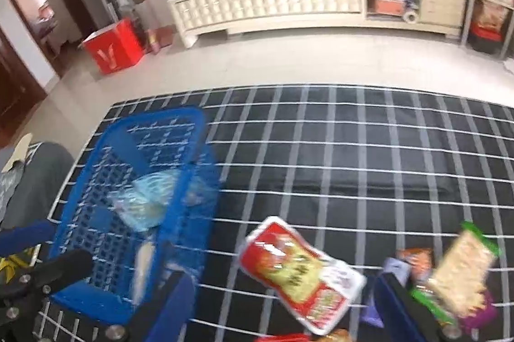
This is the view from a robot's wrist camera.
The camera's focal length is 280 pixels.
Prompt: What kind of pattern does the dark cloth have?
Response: It has a checked grid of pale lines on a dark background.

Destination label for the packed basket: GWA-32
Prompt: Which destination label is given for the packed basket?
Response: GWA-32

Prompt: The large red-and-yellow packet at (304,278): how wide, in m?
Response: 0.07 m.

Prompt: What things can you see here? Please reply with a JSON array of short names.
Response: ["blue plastic basket", "clear plastic bag", "red and yellow packet", "snack pack with green edges", "small purple packet", "dark cloth", "red box", "white cabinet", "gripper parts"]

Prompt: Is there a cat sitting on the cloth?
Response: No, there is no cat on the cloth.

